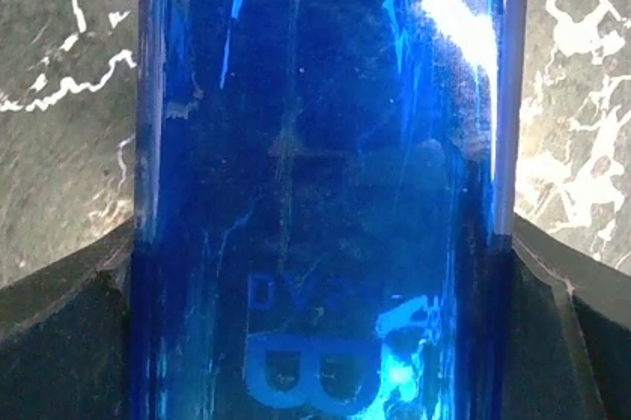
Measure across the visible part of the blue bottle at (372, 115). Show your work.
True size ≈ 6.0 cm
Endpoints: (141, 108), (516, 120)
Size in pixels = √((516 − 141)² + (120 − 108)²) = 375 px
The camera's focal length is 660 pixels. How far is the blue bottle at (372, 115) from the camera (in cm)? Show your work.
Depth = focal length × true size ÷ size in pixels = 660 × 6.0 ÷ 375 = 10.6 cm
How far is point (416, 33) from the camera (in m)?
0.101
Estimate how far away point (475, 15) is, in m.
0.101
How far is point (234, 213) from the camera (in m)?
0.102
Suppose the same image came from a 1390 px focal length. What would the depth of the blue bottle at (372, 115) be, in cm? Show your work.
Depth = focal length × true size ÷ size in pixels = 1390 × 6.0 ÷ 375 = 22.2 cm
